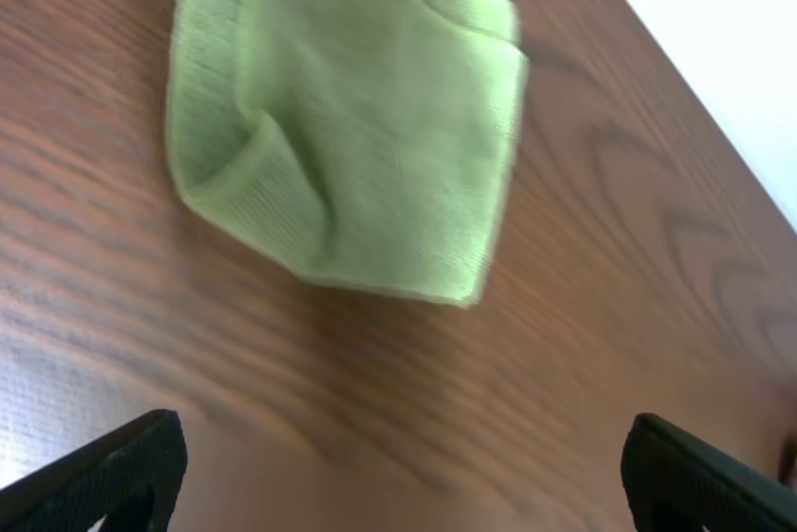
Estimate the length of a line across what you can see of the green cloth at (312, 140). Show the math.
True span ~ 16.4 cm
Edge pixels: (166, 130), (512, 154)
Apparent span = sqrt((512 - 166)**2 + (154 - 130)**2) = 347 px
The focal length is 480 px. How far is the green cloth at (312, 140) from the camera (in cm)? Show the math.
Depth = focal length * true span / apparent span = 480 * 16.4 / 347 = 22.7 cm
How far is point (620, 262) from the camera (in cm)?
35.8
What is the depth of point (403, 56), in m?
0.23
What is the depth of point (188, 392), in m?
0.21
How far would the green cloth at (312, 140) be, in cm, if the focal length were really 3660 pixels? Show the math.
Depth = focal length * true span / apparent span = 3660 * 16.4 / 347 = 173.0 cm
